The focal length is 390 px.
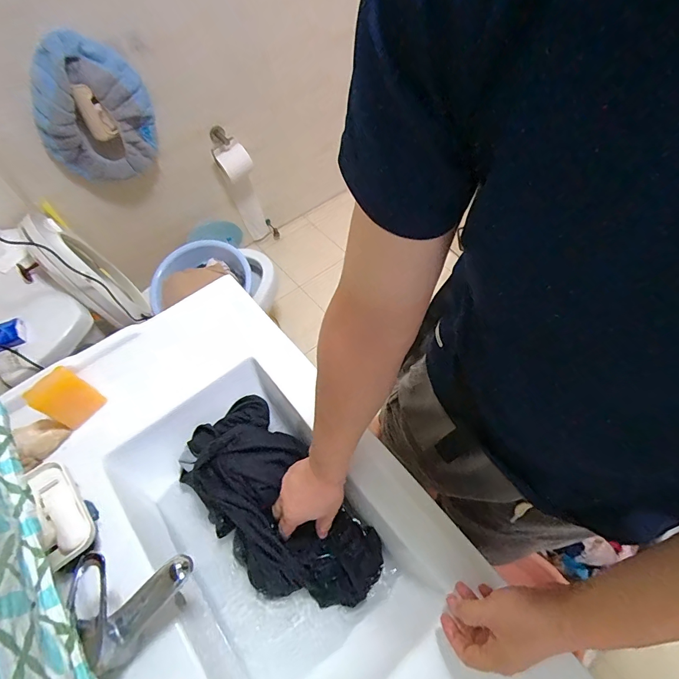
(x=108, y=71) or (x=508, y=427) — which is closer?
(x=508, y=427)

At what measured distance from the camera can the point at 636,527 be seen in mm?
395

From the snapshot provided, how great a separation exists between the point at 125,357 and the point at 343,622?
0.537m

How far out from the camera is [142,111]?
1.151 meters

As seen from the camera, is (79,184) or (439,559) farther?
(79,184)

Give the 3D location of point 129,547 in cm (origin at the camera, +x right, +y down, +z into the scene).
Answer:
(-28.6, 28.4, 53.5)

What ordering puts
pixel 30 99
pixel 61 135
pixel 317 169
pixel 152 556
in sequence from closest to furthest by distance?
pixel 152 556
pixel 30 99
pixel 61 135
pixel 317 169

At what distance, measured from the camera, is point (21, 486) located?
11.45 inches

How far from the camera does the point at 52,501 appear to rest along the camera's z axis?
52.4 centimetres

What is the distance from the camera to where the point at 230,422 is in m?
0.671

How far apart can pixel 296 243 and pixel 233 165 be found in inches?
21.92

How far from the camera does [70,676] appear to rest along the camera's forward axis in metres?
0.229

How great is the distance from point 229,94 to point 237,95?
52mm

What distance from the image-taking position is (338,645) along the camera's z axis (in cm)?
55.1

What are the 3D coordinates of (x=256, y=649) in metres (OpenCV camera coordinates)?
(-0.120, 0.446, 0.562)

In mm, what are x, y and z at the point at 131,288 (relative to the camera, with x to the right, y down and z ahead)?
(-633, -155, 1194)

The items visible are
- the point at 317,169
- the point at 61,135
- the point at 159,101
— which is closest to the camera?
the point at 61,135

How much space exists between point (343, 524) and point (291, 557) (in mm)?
92

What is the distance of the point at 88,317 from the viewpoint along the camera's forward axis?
872mm

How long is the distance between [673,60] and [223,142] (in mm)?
1485

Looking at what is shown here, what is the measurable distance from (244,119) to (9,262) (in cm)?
94.0

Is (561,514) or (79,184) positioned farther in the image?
(79,184)

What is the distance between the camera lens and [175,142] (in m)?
1.325
